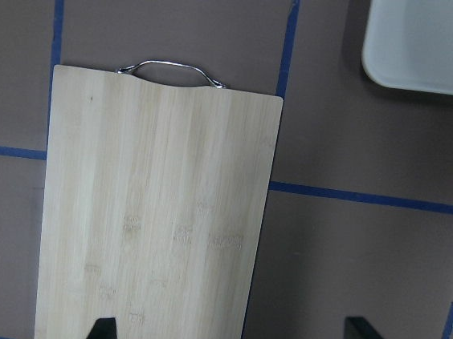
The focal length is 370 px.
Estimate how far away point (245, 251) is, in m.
0.412
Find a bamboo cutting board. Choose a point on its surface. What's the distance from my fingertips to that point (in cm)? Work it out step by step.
Where the fingertips would meet: pixel (226, 326), depth ≈ 16.0 cm
Bamboo cutting board: pixel (159, 168), depth ≈ 39.7 cm
Ahead = object depth − fingertip depth = 39.7 − 16.0 = 23.7 cm
Right of the fingertips ≈ -5.5 cm
Down from the fingertips ≈ -8.3 cm
Distance = √(ahead² + right² + down²) = √(23.7² + (-5.5)² + (-8.3)²) = 25.7 cm
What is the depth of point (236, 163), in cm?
39.5
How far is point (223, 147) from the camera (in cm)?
39.2
